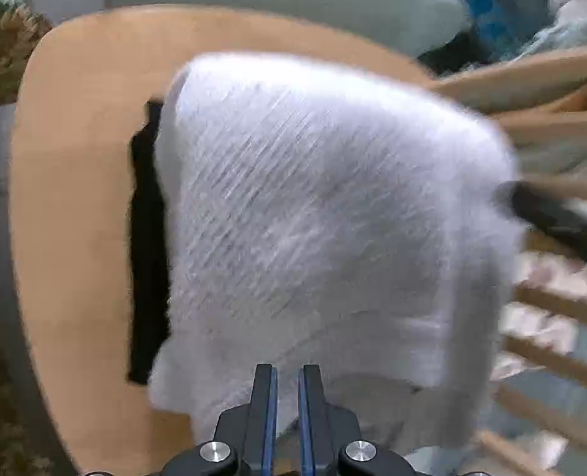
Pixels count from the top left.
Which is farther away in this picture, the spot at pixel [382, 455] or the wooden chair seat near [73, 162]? the wooden chair seat near [73, 162]
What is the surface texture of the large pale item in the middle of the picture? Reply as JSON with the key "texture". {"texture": "soft and fuzzy"}
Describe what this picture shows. A light grey piece of fabric lies over something black on a light wooden surface, with wooden slats to the right and a gripper reaching in from below.
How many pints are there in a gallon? Eight pints
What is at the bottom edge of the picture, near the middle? It is a pair of dark gripper fingers.
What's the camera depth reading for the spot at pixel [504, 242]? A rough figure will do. 13 cm
